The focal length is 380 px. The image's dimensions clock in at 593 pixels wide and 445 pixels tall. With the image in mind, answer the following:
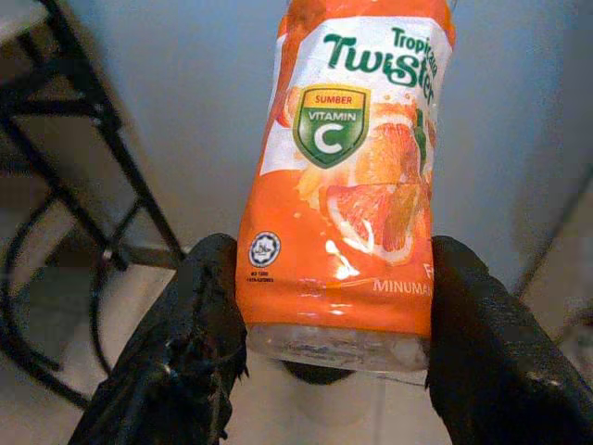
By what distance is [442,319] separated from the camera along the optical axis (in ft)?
0.247

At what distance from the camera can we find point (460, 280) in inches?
2.83

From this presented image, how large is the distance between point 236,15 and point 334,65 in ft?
1.591

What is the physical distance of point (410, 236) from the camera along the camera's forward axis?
0.260ft

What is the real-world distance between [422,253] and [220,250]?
44 mm

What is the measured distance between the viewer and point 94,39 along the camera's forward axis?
57.5 centimetres

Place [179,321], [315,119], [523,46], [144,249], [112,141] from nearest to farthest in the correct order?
[179,321]
[315,119]
[523,46]
[112,141]
[144,249]

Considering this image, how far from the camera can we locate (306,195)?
0.263 feet

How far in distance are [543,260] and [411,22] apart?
69.7cm

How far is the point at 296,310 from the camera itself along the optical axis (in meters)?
0.073

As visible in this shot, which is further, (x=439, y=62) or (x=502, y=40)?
(x=502, y=40)

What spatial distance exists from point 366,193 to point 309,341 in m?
0.033

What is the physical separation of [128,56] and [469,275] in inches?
25.51

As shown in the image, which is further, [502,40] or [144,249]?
[144,249]

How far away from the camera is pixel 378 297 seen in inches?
2.85

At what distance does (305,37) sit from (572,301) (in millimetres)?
619

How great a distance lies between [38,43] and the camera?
0.493 meters

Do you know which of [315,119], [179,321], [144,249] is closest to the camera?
[179,321]

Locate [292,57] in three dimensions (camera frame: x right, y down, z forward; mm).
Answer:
(-1, -43, 100)

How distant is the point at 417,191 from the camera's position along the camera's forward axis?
0.085 meters

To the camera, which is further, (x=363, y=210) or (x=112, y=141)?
(x=112, y=141)

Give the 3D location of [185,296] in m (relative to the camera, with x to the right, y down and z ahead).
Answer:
(-0.020, 0.014, 0.068)

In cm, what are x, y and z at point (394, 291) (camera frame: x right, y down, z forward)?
(1.9, 1.4, 7.3)
